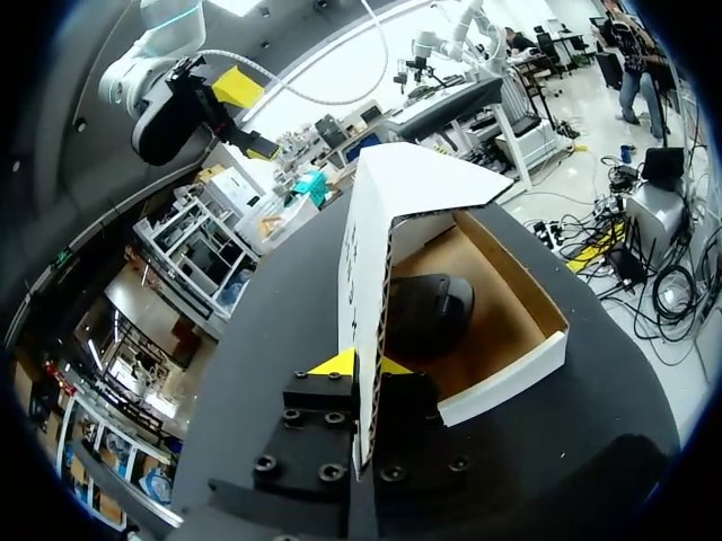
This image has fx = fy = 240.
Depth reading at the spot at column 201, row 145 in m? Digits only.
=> 3.666
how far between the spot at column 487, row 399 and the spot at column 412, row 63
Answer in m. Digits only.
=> 1.494
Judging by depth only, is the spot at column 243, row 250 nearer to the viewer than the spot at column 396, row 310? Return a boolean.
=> false
